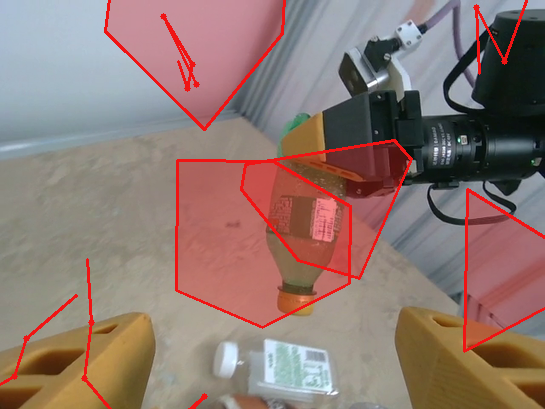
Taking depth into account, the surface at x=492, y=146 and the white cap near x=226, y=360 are 13.3 inches apart.
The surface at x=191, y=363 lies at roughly 15.7 inches from the camera.
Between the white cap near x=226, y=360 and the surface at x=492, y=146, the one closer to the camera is the surface at x=492, y=146.
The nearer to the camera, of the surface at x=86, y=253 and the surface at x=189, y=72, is the surface at x=86, y=253.
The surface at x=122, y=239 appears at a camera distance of 18.8 inches.
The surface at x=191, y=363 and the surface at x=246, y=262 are 7.4 inches apart.
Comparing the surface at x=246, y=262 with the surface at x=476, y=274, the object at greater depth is the surface at x=476, y=274.
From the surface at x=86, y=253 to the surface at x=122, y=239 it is 2.0 inches.
